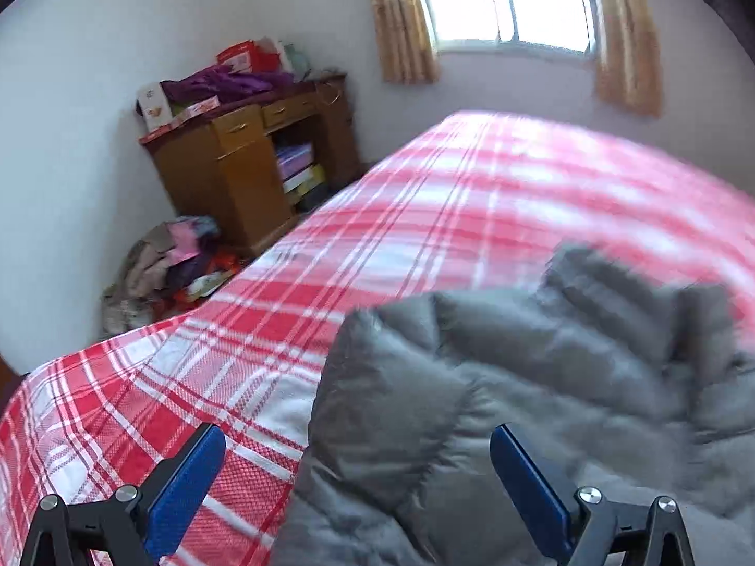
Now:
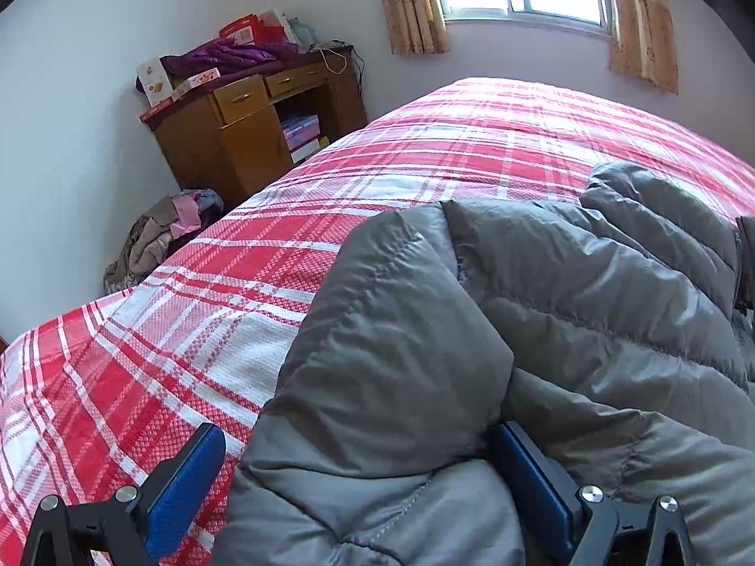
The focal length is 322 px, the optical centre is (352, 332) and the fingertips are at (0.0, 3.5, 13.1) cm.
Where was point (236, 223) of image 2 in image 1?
[256, 283]
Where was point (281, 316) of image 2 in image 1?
[310, 378]
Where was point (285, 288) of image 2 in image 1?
[309, 353]
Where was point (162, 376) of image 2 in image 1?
[218, 422]
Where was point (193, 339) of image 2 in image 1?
[240, 394]
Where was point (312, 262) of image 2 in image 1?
[330, 332]
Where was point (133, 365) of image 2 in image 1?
[182, 410]
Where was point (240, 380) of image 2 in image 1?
[283, 425]
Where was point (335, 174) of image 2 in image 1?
[339, 242]
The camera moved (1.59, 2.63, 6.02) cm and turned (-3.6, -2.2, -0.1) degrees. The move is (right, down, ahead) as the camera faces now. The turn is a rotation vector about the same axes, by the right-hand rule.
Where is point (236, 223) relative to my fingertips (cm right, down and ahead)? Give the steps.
Match in image 1: (256, 283)
Lens distortion: too large to triangulate
Estimated depth ~ 27.1 cm
Right of the camera ~ -10.7 cm
Down from the camera ~ -10.1 cm
Offset = (right, down, depth) - fingertips = (-10.7, -10.1, 27.1) - (0.0, 3.5, 13.1) = (-10.7, -13.6, 14.0) cm
Would closing now pinch that exact spot? no
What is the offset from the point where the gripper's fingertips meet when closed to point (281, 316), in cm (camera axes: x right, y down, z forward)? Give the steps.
Match in image 1: (310, 378)
Lens distortion: small
With the camera's turn undone = (310, 378) rotated by (3.6, 2.2, 0.1) degrees = (323, 357)
Disparity in x = 323 - 281 = 42 px
Pixels from centre = 323 - 352 = -29 px
Depth = (focal length * move right - pixels from centre * move ahead) / disparity = (322 * 1.59 - (-29) * 6.02) / 42 = (511.98 - (-174.58)) / 42 = 686.56 / 42 = 16.3 cm
Right of the camera = (x - centre x) * depth / focal length = (281 - 352) * 16.3 / 322 = -3.6 cm
Down from the camera = (y - centre y) * depth / focal length = (316 - 332) * 16.3 / 322 = -0.8 cm
Offset = (right, down, depth) - fingertips = (-3.6, -0.8, 16.3) - (0.0, 3.5, 13.1) = (-3.6, -4.3, 3.2) cm
Would closing now pinch that exact spot? no
